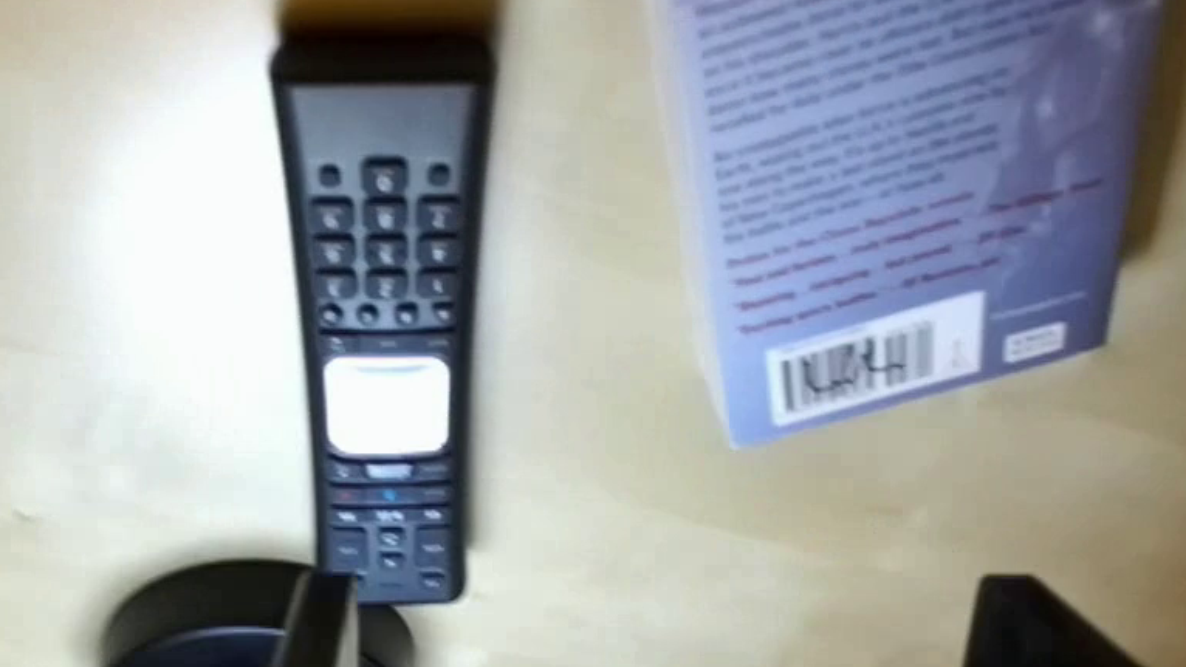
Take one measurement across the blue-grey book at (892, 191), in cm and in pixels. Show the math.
Real size ≈ 11.2 cm
Edges: (686, 191), (1131, 191)
Apparent size = 1131 - 686 = 445 px
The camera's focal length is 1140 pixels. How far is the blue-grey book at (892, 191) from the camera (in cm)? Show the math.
Depth = focal length * real size / apparent size = 1140 * 11.2 / 445 = 28.7 cm
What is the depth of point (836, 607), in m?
0.436
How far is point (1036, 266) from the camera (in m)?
0.293
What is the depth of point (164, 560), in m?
0.397
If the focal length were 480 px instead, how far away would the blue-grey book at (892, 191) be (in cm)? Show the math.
Depth = focal length * real size / apparent size = 480 * 11.2 / 445 = 12.1 cm
